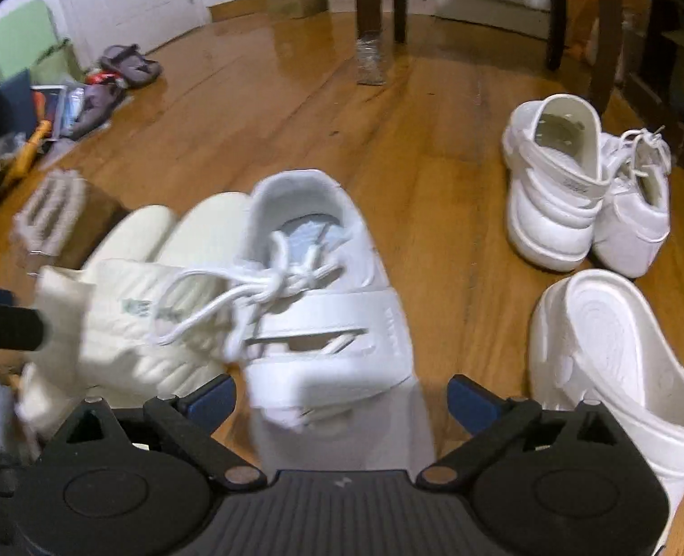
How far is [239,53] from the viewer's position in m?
0.812

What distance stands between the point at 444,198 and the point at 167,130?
1.698ft

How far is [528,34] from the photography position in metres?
0.850

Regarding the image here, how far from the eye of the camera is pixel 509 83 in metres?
0.579

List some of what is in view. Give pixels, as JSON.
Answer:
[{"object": "white clog", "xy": [610, 357]}]

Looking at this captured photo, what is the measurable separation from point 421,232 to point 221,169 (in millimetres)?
278

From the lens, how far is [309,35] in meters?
0.865

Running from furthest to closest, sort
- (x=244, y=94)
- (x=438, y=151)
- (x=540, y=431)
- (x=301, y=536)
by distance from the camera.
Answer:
(x=244, y=94), (x=438, y=151), (x=540, y=431), (x=301, y=536)

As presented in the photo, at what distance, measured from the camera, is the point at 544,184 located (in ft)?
0.778

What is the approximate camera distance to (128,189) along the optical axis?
43.3cm

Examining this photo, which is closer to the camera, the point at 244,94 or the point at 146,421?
the point at 146,421

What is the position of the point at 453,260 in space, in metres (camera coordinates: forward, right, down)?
(0.296, 0.101, -0.016)

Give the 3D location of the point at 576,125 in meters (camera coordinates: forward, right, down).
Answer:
(0.263, 0.243, -0.161)

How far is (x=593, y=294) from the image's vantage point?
0.215 metres

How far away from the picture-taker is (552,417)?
7.1 cm

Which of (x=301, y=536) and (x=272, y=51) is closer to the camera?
(x=301, y=536)

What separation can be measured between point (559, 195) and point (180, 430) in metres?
0.290

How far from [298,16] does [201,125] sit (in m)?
0.919
